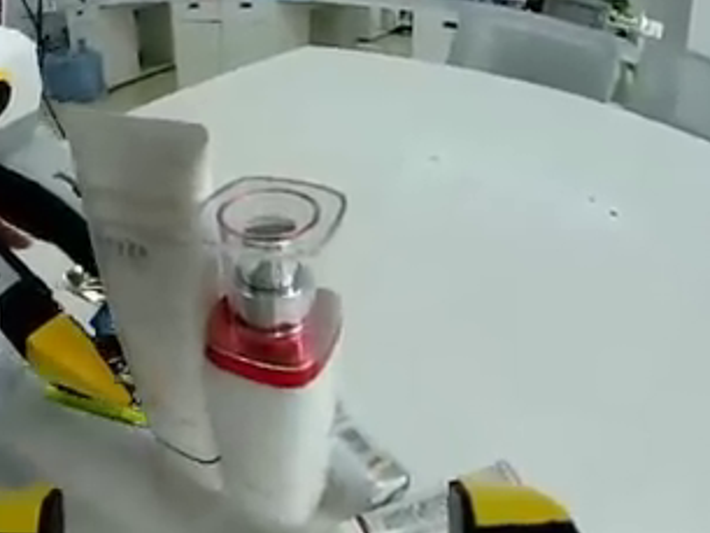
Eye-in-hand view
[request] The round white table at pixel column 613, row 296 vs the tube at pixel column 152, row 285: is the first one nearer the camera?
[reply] Nope
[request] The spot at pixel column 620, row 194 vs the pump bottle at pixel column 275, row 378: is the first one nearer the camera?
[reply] Nope
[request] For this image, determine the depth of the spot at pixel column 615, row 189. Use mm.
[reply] Around 566 mm.
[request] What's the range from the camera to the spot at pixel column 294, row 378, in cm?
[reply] Estimated at 13.8 cm.
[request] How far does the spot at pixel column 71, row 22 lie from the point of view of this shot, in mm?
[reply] Maybe 2905 mm.
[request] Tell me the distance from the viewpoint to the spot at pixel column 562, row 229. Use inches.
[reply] Approximately 18.4 in.
